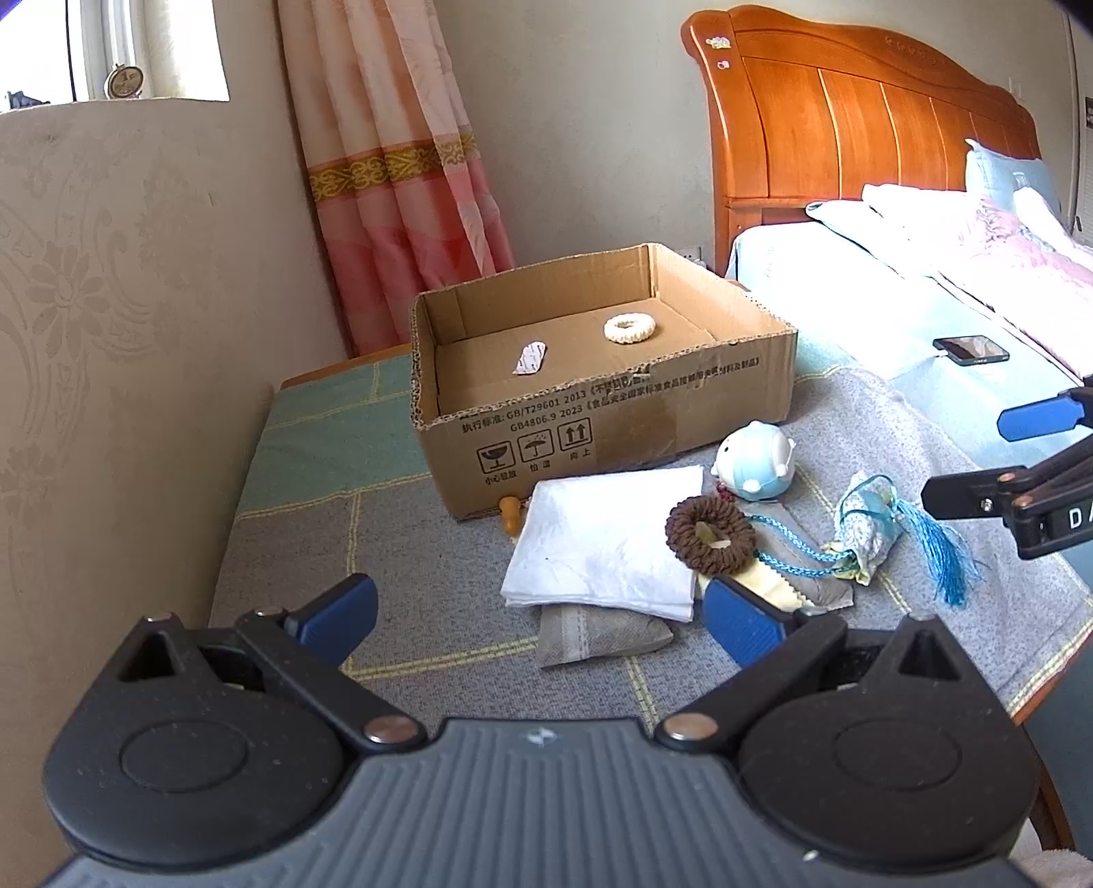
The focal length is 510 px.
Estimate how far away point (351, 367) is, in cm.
51.9
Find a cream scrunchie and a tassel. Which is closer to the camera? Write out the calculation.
Cream scrunchie: pixel (629, 330), depth ≈ 43.4 cm
Tassel: pixel (941, 550), depth ≈ 22.8 cm
Comparison: 22.8 < 43.4
Closer: tassel
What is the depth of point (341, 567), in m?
0.304
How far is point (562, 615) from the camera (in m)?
0.239
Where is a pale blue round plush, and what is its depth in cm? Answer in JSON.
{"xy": [754, 469], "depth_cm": 27.3}
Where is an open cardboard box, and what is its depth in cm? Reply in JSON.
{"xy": [615, 417], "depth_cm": 29.9}
